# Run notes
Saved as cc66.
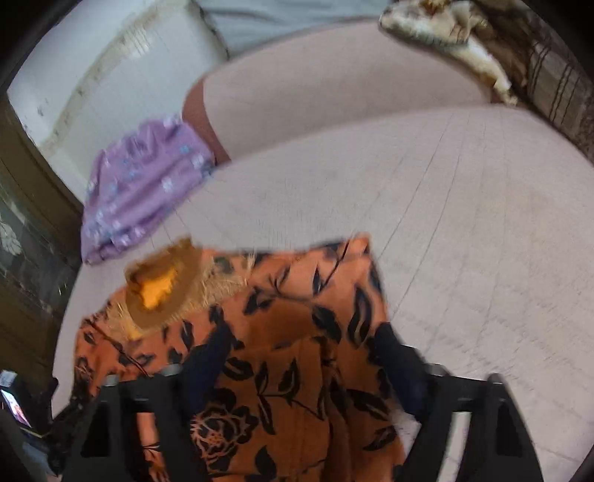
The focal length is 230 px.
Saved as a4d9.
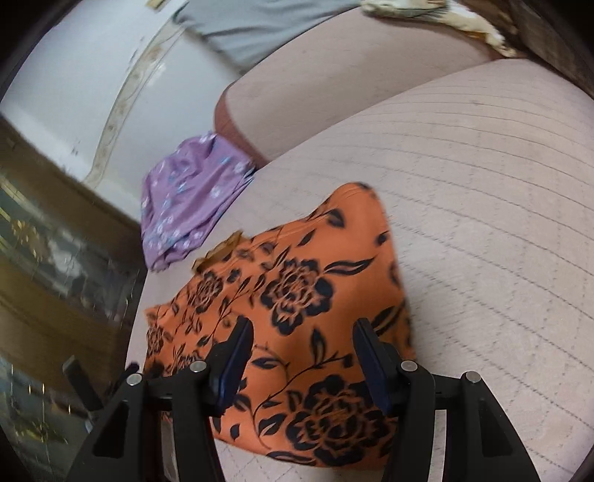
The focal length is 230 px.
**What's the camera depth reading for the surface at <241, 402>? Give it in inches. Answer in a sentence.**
From the viewpoint of this photo, the surface at <241, 402> is 7 in away.

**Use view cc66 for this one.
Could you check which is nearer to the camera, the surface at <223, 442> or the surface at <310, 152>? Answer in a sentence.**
Of the surface at <223, 442> and the surface at <310, 152>, nearest the camera position is the surface at <223, 442>.

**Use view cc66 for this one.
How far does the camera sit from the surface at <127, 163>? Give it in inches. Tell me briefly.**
The surface at <127, 163> sits 15 in from the camera.

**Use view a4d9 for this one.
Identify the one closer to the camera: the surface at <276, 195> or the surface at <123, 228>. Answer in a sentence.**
When the surface at <276, 195> and the surface at <123, 228> are compared by distance to the camera, the closer is the surface at <276, 195>.

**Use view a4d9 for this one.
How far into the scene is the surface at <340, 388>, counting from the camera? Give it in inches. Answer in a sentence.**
The z-distance from the camera to the surface at <340, 388> is 6 in.

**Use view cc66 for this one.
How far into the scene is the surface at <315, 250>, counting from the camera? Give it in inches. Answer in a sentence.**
The range from the camera to the surface at <315, 250> is 7 in.

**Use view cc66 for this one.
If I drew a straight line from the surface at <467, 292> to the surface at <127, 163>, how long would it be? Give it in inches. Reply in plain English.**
Straight-line distance, the surface at <467, 292> to the surface at <127, 163>: 25 in.

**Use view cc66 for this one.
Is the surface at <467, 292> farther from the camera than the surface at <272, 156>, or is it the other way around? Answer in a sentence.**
Of the surface at <467, 292> and the surface at <272, 156>, the one farther from the camera is the surface at <272, 156>.

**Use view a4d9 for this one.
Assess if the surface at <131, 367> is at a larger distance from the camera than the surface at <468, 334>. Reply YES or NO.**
YES.

